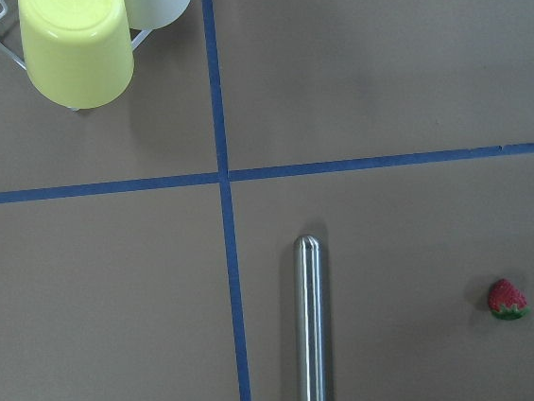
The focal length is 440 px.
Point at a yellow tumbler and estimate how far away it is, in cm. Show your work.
Pixel: (73, 13)
Opposite edges: (22, 38), (128, 24)
Apparent span = √((128 - 22)² + (38 - 24)²) = 107 px
Real span ≈ 6.2 cm
Distance = focal length · real span / apparent span = 440 · 6.2 / 107 = 25.5 cm
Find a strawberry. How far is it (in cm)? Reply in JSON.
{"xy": [508, 304], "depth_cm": 38.6}
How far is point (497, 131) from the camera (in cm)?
41.6
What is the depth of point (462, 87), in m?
0.416
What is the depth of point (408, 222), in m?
0.409
